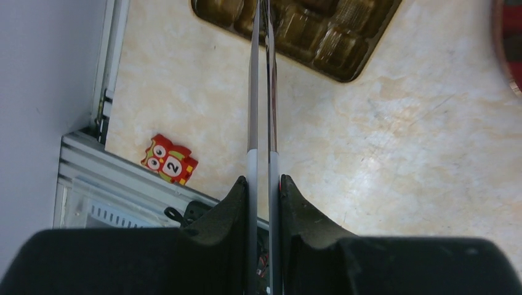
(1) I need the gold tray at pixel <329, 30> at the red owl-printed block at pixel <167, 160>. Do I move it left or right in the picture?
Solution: left
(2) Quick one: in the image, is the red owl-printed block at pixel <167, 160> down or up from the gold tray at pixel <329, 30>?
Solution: down
